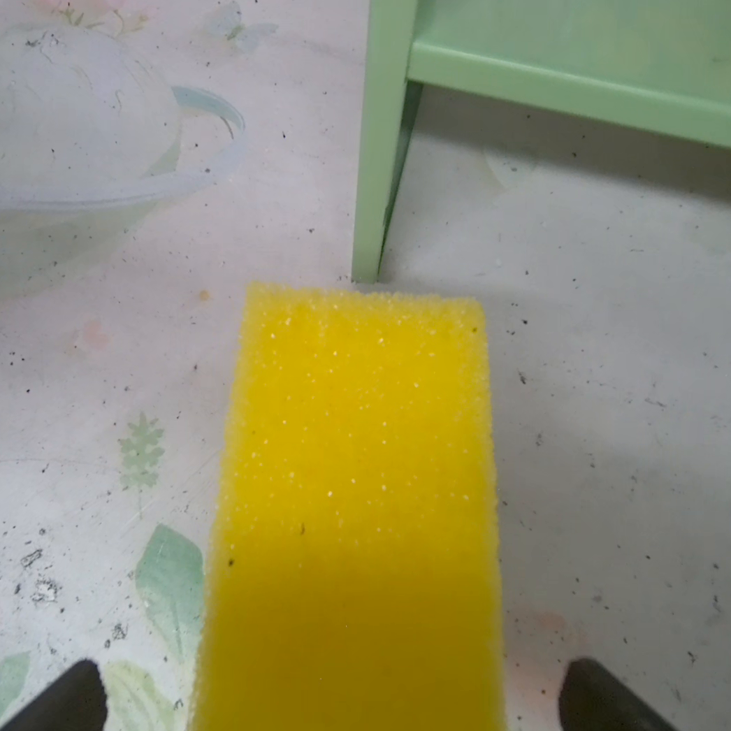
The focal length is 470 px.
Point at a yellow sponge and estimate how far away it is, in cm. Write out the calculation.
Pixel: (348, 700)
Opposite edges: (210, 547), (497, 548)
Size in pixels = sqrt((497 - 210)^2 + (548 - 547)^2) = 287 px
Physical size: about 6.7 cm
Depth = focal length * physical size / size in pixels = 470 * 6.7 / 287 = 11.0 cm
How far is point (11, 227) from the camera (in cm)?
26.3
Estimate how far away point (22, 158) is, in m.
0.28
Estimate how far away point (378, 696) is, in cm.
10.0
